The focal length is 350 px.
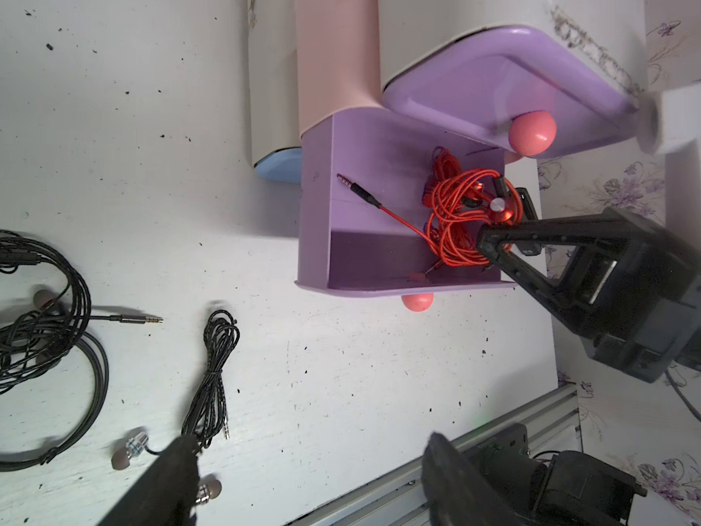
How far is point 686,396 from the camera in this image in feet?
2.007

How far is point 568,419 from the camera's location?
2.246 ft

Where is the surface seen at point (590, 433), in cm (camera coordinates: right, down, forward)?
(43.8, 29.3, 70.6)

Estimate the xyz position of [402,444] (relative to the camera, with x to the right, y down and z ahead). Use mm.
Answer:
(55, 188, 401)

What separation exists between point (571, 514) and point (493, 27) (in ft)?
1.487

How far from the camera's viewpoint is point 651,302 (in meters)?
0.197

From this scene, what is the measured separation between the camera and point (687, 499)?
2.021ft

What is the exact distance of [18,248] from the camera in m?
0.191

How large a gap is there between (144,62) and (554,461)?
57.2 centimetres

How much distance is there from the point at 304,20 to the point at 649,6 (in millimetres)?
716

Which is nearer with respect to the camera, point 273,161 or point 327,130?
point 327,130

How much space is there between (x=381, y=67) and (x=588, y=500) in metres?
0.462

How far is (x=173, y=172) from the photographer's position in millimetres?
255

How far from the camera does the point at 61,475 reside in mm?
202

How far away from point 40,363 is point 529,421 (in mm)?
635

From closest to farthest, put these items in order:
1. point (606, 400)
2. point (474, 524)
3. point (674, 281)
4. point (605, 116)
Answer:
1. point (474, 524)
2. point (674, 281)
3. point (605, 116)
4. point (606, 400)

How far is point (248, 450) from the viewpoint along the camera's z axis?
28.2 centimetres

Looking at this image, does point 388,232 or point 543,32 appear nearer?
point 543,32

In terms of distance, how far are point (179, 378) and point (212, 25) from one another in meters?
0.273

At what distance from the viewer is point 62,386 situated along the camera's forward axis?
0.204 meters

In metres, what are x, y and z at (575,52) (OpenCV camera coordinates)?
(0.096, -0.085, 0.160)

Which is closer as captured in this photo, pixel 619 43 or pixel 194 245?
pixel 619 43

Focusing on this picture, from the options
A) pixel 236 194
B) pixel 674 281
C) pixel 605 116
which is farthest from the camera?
pixel 236 194
